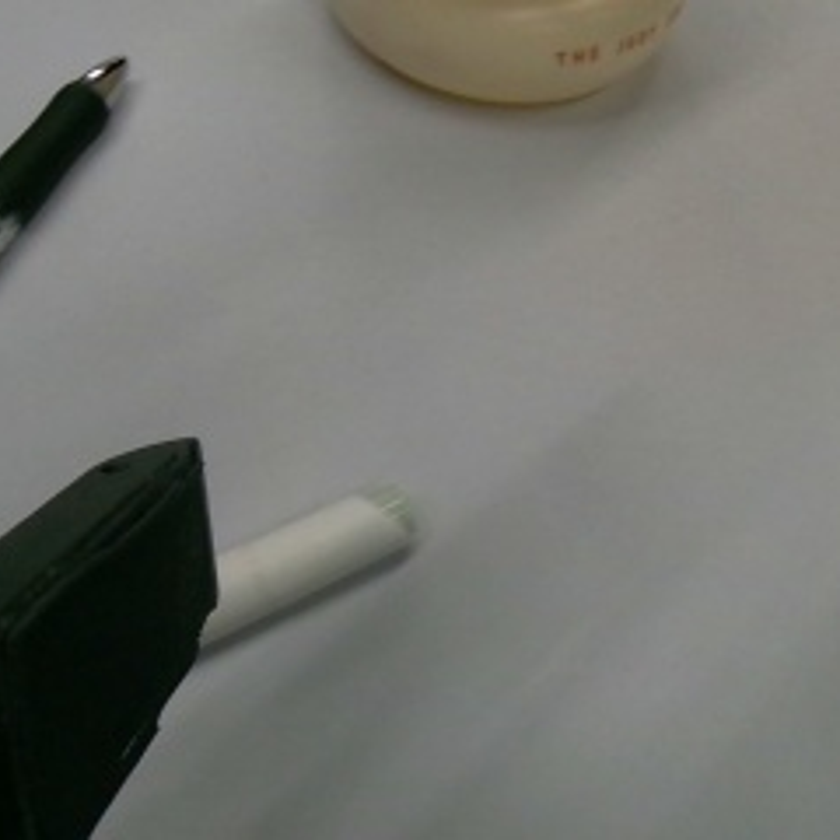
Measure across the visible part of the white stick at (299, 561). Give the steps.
True span ≈ 1.3 cm
Endpoints: (283, 527), (315, 593)
Span in pixels = √((315 − 283)² + (593 − 527)²) = 73 px
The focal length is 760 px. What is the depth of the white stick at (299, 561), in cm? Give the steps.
Distance from the camera = focal length × true span ÷ span in pixels = 760 × 1.3 ÷ 73 = 13.5 cm
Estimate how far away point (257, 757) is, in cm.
12.7
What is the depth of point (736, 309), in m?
0.183
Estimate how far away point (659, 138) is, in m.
0.209
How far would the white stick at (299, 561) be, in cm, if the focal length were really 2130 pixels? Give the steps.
Distance from the camera = focal length × true span ÷ span in pixels = 2130 × 1.3 ÷ 73 = 37.9 cm
